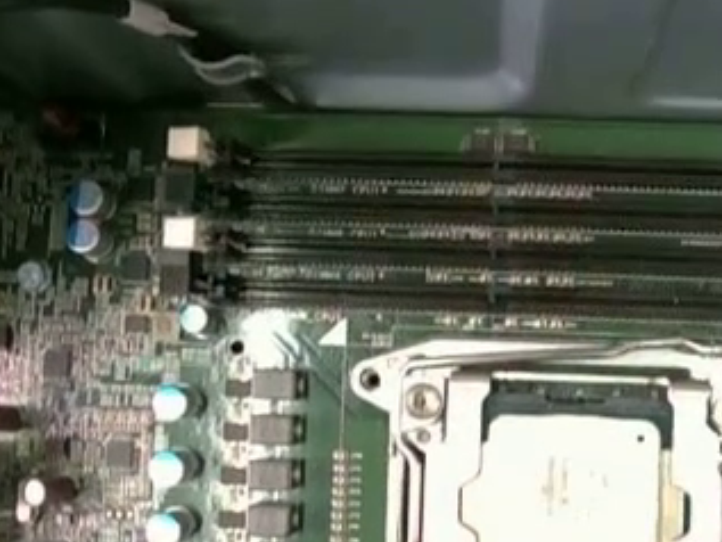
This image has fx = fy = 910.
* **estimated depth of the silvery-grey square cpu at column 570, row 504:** 19 centimeters
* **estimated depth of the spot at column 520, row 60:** 19 centimeters
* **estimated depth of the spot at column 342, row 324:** 21 centimeters
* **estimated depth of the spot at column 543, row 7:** 17 centimeters
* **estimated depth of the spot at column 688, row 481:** 19 centimeters
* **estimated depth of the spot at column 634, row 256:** 20 centimeters
